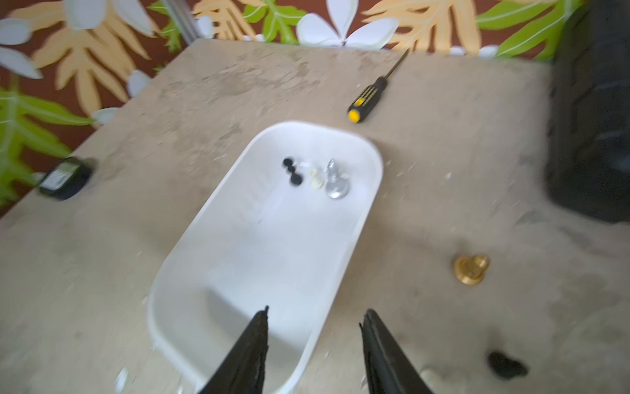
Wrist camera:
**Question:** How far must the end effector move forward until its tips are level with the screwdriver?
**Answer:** about 27.8 centimeters

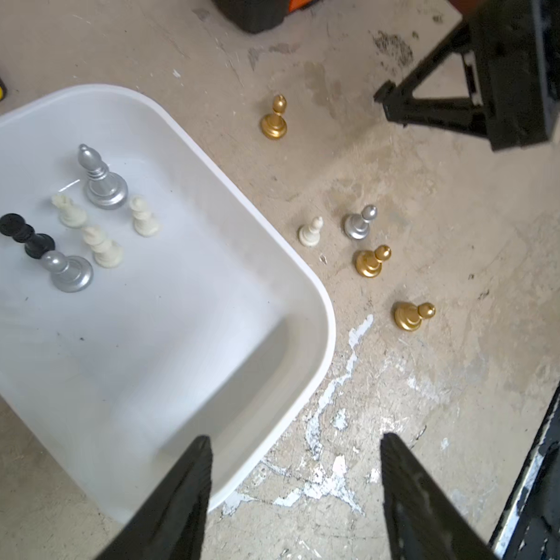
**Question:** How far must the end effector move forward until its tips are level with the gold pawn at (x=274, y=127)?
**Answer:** about 27.2 centimeters

